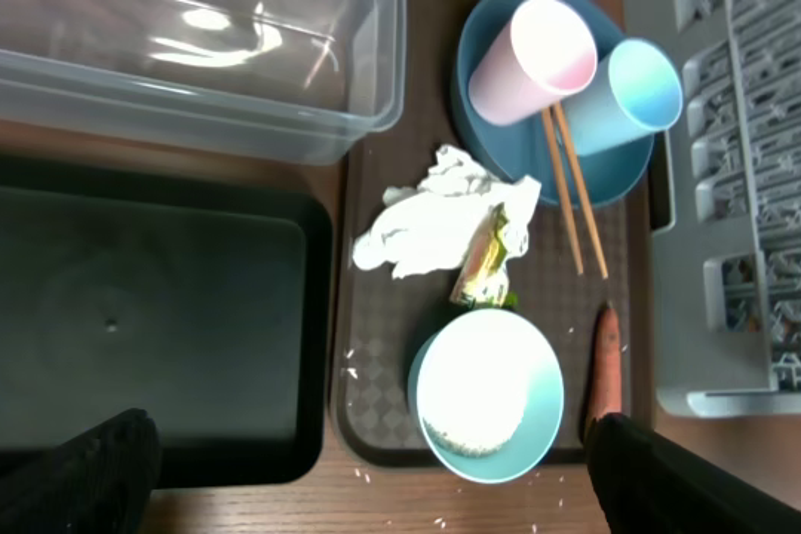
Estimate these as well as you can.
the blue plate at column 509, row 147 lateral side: right
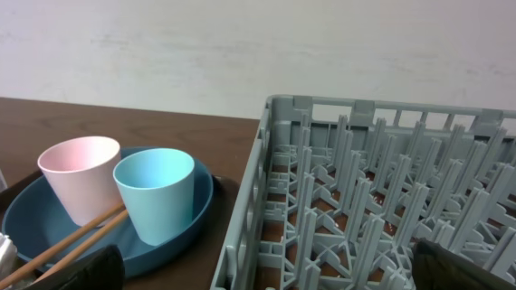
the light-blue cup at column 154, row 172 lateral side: left
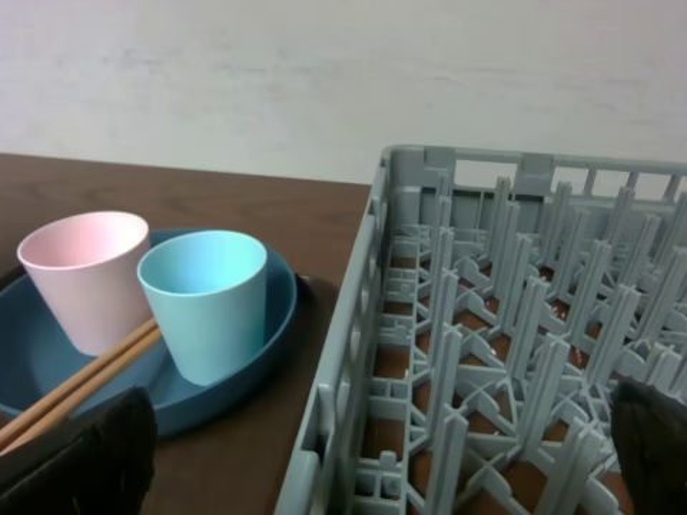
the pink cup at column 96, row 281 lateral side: left
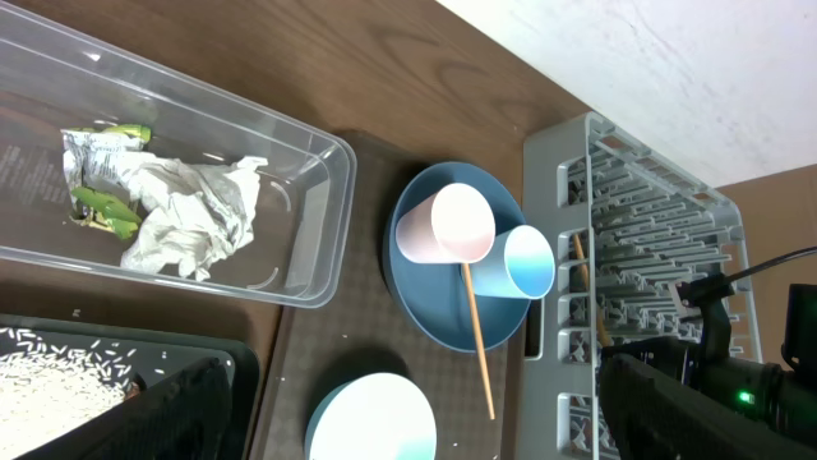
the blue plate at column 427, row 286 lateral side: right
